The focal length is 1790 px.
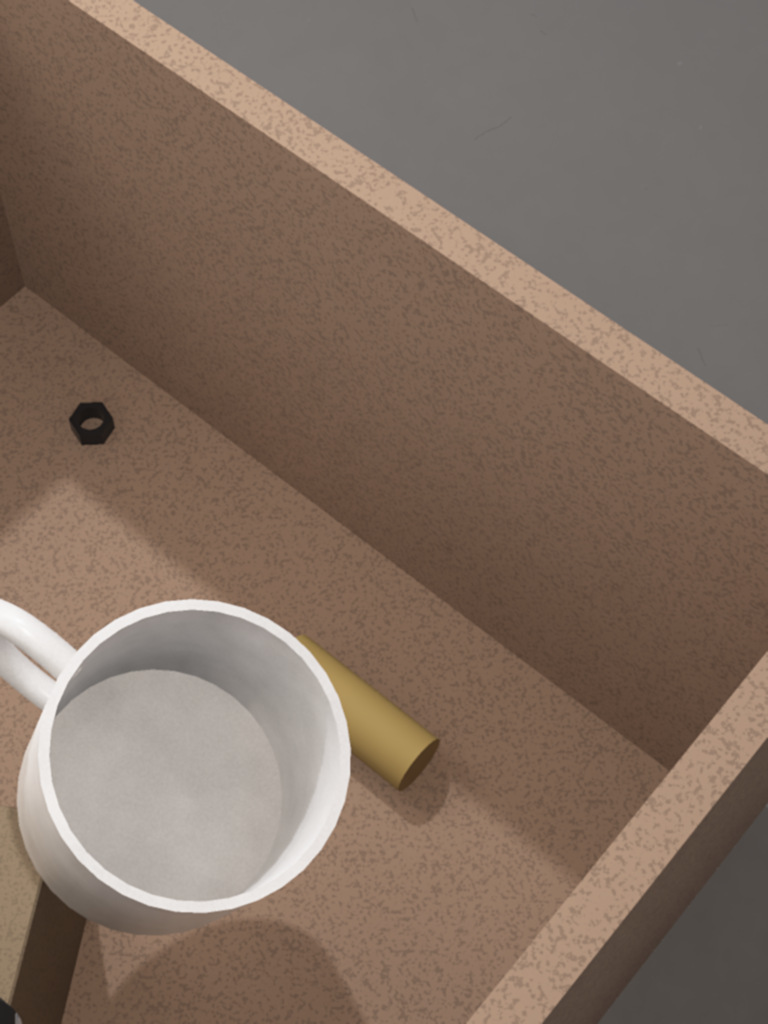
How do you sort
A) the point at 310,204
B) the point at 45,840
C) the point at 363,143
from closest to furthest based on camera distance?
the point at 45,840
the point at 310,204
the point at 363,143

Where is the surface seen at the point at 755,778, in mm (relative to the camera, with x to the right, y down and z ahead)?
(109, 78, 528)

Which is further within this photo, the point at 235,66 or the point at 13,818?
the point at 235,66

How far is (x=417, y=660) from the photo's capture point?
0.709 meters

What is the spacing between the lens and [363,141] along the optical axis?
841 millimetres

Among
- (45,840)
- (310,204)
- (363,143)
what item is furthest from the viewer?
(363,143)

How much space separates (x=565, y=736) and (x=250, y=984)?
0.153 meters

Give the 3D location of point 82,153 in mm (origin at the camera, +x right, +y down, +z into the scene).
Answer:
(-110, -131, 657)

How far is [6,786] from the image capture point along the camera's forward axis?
0.680m

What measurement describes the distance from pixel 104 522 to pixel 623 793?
236mm

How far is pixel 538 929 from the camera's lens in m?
0.657

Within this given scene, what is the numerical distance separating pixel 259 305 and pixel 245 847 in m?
0.193

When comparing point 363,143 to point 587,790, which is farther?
point 363,143

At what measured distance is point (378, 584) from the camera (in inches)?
28.53

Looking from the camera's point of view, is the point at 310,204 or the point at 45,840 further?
the point at 310,204

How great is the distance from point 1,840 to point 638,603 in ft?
0.737

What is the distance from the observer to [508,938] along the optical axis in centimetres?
65.6

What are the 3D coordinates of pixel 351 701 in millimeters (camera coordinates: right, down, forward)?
(-12, 71, 673)

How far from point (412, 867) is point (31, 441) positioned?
24.3cm

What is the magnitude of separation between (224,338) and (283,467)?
73mm

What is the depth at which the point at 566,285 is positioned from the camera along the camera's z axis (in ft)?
2.632

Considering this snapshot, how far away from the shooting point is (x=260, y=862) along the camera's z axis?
1.933ft

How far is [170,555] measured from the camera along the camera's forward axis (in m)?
0.729
